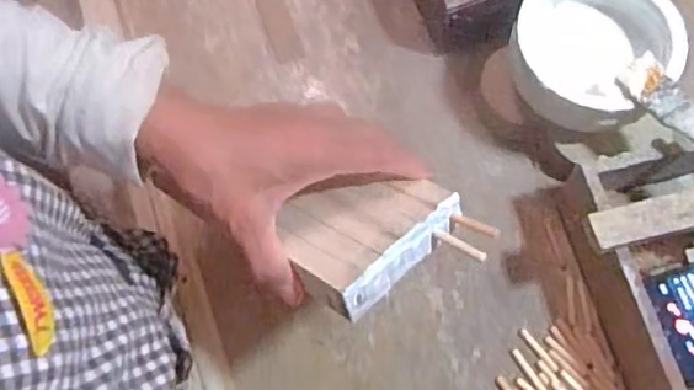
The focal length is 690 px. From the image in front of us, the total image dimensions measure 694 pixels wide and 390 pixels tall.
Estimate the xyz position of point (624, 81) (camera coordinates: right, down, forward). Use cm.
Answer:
(20.3, -8.3, 49.5)

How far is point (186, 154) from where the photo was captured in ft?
1.30

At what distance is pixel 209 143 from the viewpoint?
0.40 metres

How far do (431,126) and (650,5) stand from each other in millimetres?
207

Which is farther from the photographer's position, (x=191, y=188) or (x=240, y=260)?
(x=240, y=260)

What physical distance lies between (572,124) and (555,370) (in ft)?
0.62

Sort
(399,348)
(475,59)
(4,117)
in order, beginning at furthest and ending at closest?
(475,59) > (399,348) > (4,117)

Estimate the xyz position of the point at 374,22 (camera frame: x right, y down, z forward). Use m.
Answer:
(0.027, -0.169, 0.662)

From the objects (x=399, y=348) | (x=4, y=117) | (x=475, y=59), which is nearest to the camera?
(x=4, y=117)

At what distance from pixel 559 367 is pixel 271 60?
1.218 ft

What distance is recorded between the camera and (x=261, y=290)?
578 millimetres

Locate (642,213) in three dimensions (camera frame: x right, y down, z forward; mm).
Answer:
(201, 12, 468)

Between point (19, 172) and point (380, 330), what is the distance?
1.072 feet

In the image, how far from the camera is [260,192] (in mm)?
401

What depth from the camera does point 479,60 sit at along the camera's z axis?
2.069ft

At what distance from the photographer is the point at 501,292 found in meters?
0.56

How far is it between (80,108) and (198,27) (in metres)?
0.32

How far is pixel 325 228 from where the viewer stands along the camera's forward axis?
0.42 meters

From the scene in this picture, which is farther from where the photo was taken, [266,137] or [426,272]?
[426,272]

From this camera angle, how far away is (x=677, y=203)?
1.553 feet

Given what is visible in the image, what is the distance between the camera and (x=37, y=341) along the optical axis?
28.2cm

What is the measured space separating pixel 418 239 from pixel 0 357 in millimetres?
225
